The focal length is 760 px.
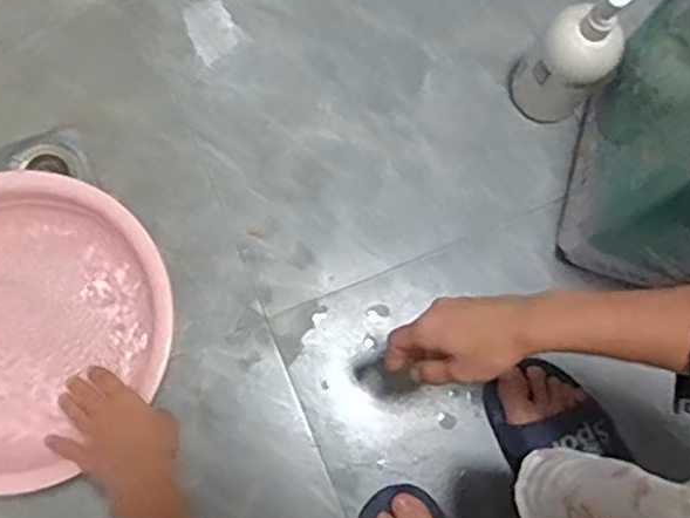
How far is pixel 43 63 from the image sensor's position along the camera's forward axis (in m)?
0.81

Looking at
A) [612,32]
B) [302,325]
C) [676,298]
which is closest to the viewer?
[676,298]

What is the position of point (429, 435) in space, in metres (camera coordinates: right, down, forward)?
(0.082, 0.175, 0.764)

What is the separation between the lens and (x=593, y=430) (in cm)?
72.4

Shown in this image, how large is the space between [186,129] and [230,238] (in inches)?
5.12

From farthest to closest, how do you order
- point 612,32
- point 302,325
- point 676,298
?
point 302,325, point 612,32, point 676,298

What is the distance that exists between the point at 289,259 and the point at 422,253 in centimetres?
13.7

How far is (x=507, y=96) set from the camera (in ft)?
2.75

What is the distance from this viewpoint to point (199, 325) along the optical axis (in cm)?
76.2

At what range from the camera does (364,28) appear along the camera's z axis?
846 millimetres

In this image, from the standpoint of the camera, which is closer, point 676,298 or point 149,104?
point 676,298

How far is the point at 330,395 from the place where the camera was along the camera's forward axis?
0.77 metres

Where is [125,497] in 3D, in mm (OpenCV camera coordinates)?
(-154, 167, 524)

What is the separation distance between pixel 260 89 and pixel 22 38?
0.27 meters

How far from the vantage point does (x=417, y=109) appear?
2.735 ft

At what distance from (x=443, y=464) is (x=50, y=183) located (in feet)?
1.51

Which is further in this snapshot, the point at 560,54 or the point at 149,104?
the point at 149,104

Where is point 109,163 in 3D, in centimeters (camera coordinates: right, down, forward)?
(-25.0, -10.1, 79.1)

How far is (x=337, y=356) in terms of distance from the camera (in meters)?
0.77

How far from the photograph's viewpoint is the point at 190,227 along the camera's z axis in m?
0.79

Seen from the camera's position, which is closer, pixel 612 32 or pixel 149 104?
pixel 612 32

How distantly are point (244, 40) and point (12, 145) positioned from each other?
0.903 feet

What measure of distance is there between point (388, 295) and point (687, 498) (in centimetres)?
43.8
